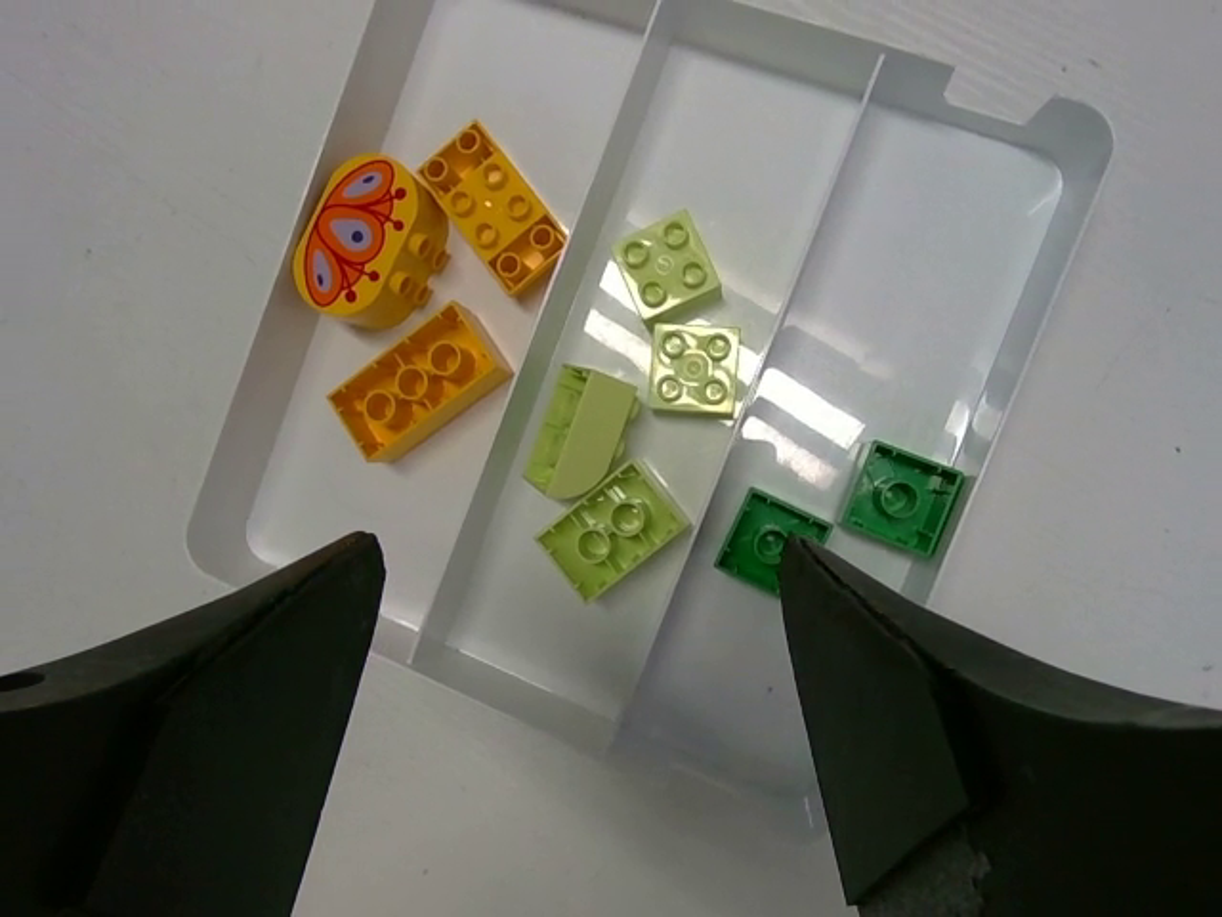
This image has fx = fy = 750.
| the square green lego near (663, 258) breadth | 30 mm. |
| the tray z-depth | 278 mm. |
